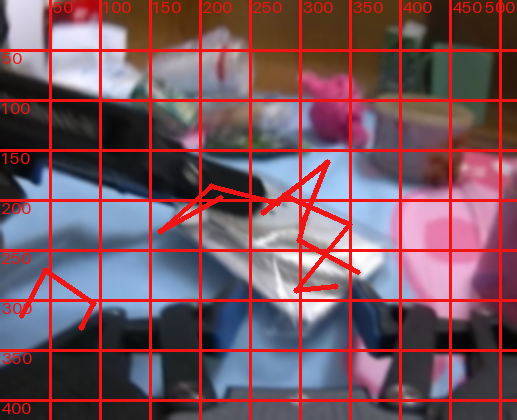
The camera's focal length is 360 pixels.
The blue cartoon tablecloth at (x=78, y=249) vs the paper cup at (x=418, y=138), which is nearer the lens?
That's the blue cartoon tablecloth.
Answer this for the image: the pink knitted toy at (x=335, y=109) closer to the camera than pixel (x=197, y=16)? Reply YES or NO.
YES
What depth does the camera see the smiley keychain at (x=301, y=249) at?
It's roughly 0.149 m from the lens.
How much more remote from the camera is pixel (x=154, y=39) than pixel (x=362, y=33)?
About 0.174 m.
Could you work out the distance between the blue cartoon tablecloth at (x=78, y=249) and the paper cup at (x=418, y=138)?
roughly 0.259 m
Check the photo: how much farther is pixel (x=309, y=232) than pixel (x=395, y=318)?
Pixel (x=309, y=232) is 0.058 m farther back.
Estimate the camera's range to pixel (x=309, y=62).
Approximately 0.551 m.
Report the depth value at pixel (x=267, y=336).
Roughly 0.160 m from the viewpoint.
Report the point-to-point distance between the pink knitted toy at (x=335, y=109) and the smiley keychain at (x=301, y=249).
The distance is about 0.225 m.
